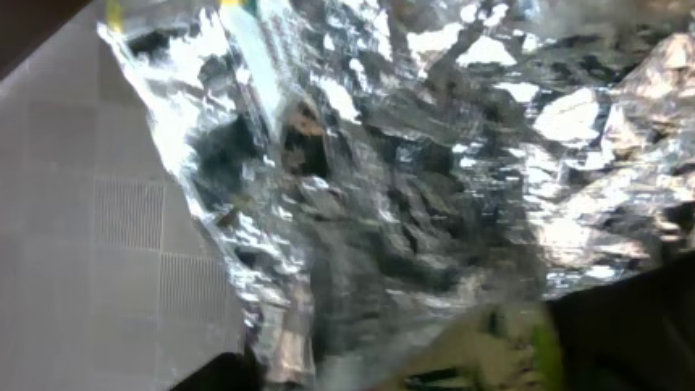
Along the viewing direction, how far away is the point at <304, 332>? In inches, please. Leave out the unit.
4

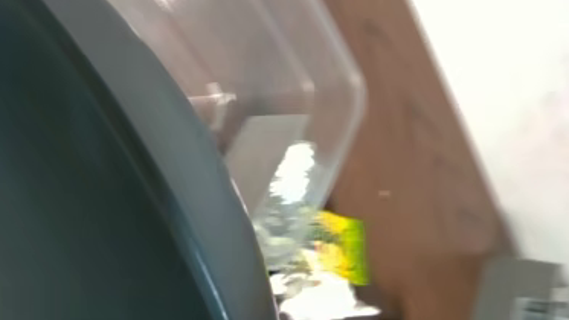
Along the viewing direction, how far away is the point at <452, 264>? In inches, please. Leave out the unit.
26

